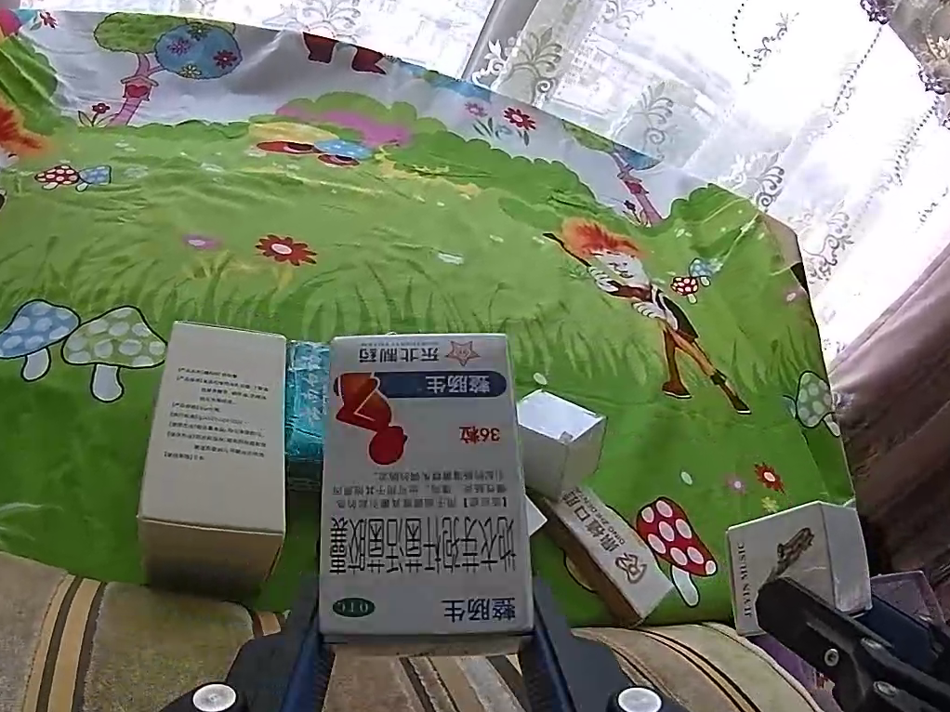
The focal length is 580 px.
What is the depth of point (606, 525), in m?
0.283
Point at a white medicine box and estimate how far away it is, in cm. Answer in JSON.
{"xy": [423, 483], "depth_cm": 10.8}
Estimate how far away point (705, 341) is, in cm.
50.1
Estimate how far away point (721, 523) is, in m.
0.342
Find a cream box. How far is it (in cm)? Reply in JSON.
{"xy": [216, 468], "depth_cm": 18.3}
